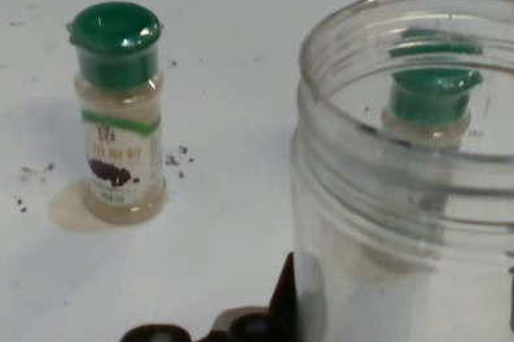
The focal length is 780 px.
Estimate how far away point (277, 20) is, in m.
0.526
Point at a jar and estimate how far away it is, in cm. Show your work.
Location: (113, 35)
Edges: (82, 114), (160, 112)
Apparent span = √((160 − 82)² + (114 − 112)²) = 78 px
Physical span ≈ 3.3 cm
Depth = focal length × physical span / apparent span = 780 × 3.3 / 78 = 33.0 cm
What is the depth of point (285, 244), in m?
0.370
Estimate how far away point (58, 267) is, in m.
0.356
